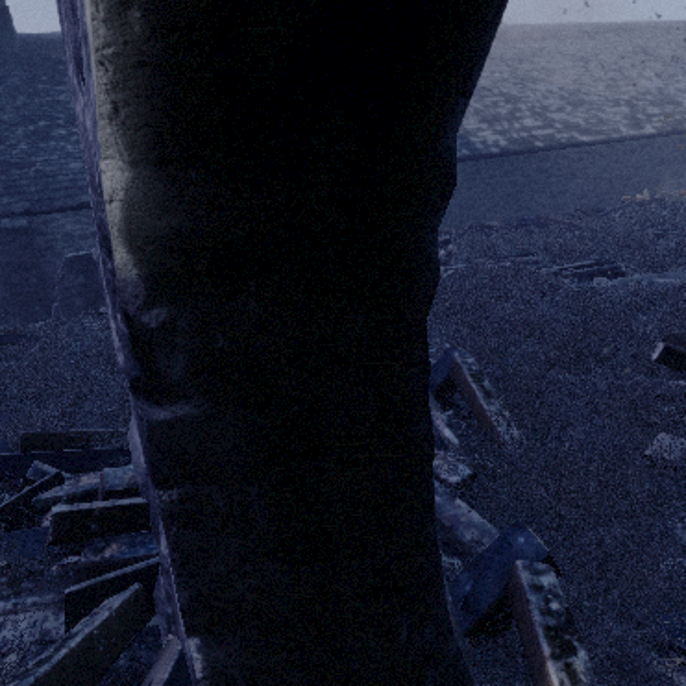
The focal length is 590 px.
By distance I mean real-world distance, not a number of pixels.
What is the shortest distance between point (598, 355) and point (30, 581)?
507 cm

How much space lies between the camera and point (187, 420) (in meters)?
1.53

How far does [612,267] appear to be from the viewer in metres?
11.2

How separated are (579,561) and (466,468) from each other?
0.96 metres

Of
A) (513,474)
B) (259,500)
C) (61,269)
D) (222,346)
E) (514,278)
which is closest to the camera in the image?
(222,346)

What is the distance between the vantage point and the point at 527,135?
21174 millimetres

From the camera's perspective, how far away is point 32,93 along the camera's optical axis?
16.3 meters

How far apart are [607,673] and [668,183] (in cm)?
2604

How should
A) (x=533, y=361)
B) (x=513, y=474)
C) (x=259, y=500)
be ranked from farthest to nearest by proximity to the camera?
(x=533, y=361) → (x=513, y=474) → (x=259, y=500)

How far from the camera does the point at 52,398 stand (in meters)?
6.51

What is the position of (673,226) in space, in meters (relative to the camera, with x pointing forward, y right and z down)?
(15.70, 8.29, -3.08)

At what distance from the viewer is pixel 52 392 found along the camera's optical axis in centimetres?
663

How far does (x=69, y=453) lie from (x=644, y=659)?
3.92 meters

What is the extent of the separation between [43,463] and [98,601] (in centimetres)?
184

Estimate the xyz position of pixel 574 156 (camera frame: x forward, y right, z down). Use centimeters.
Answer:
(2191, 836, -696)

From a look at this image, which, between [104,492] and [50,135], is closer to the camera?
[104,492]

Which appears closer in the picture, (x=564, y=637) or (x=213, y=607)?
(x=213, y=607)

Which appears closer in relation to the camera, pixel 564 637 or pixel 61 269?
pixel 564 637

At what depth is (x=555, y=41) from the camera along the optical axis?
27.9 m

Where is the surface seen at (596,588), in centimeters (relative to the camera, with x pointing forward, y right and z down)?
(301, 112, 108)

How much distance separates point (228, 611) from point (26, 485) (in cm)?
336

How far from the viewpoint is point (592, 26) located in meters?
29.8

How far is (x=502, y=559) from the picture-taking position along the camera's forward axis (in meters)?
2.83
